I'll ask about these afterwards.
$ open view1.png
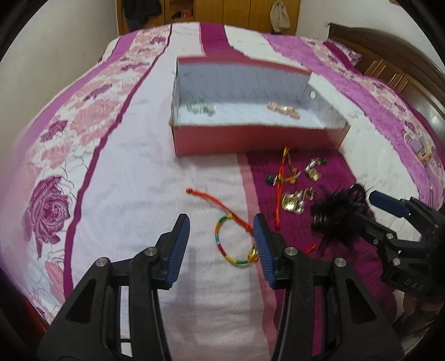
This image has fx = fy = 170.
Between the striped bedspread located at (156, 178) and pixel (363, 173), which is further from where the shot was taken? pixel (363, 173)
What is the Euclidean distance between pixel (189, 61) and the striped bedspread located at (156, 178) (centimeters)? approximately 20.3 centimeters
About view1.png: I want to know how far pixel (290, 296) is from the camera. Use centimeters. approximately 4.7 centimeters
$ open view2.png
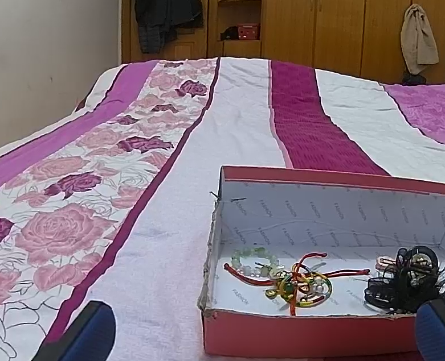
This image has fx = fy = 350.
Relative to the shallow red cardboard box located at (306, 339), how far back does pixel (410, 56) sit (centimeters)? approximately 209.8 centimeters
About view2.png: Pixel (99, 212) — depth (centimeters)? approximately 41.7 centimeters
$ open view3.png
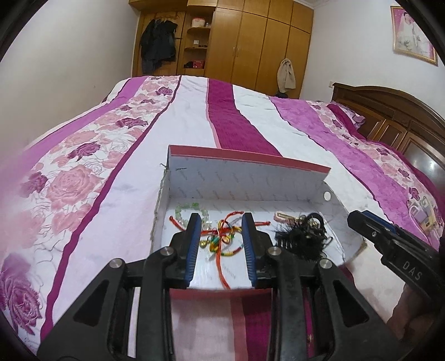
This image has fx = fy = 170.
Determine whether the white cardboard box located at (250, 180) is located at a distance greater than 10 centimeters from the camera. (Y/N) Y
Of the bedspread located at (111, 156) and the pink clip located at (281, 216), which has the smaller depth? the pink clip
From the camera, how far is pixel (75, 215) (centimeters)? approximately 17.7 centimeters
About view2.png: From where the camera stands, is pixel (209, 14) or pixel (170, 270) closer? pixel (170, 270)
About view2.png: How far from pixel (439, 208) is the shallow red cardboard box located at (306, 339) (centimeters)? approximately 23.2 centimeters
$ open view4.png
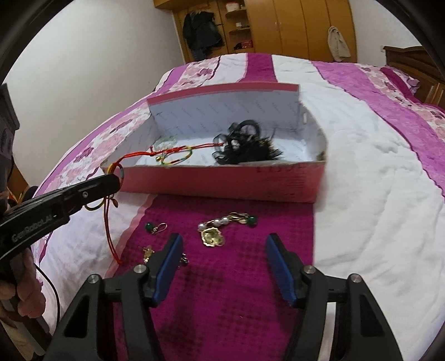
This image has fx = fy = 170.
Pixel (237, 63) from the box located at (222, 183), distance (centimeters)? approximately 114.0 centimeters
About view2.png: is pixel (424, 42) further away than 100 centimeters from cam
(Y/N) Y
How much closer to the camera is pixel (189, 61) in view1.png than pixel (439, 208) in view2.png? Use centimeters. 9.6 centimeters
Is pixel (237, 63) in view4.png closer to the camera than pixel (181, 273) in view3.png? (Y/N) N
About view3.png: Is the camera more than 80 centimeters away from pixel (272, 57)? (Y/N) Y
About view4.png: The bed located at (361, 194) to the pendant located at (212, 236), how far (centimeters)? approximately 16.3 centimeters
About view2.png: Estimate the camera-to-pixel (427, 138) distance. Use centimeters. approximately 82.9 centimeters
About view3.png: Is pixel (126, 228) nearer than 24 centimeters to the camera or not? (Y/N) Y
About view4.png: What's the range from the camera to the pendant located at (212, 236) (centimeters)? approximately 14.3 centimeters
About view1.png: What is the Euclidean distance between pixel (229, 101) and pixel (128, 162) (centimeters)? approximately 20.8 centimeters
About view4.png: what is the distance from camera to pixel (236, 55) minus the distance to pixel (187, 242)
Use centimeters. approximately 78.9 centimeters
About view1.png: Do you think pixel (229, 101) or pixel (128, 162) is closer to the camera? pixel (128, 162)
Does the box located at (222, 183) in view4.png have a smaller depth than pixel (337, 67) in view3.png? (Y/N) Y
